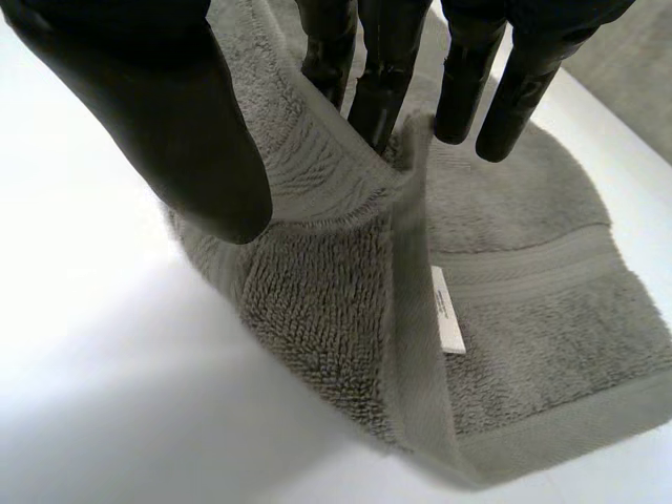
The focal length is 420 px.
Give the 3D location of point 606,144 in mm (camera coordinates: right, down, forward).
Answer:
(356, -135, 532)

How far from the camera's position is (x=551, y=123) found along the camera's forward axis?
52.7cm

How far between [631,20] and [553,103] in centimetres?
16.2

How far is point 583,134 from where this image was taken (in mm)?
529

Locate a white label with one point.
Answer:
(448, 309)

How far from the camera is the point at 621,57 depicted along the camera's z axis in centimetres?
58.3

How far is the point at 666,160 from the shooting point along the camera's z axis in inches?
21.83

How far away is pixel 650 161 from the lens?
0.538 meters

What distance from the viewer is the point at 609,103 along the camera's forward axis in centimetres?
60.1

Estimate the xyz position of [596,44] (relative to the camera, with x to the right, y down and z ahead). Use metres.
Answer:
(0.391, -0.302, 0.606)

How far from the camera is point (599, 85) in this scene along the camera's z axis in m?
0.609

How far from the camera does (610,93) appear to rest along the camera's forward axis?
600mm

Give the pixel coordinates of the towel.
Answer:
[504, 316]
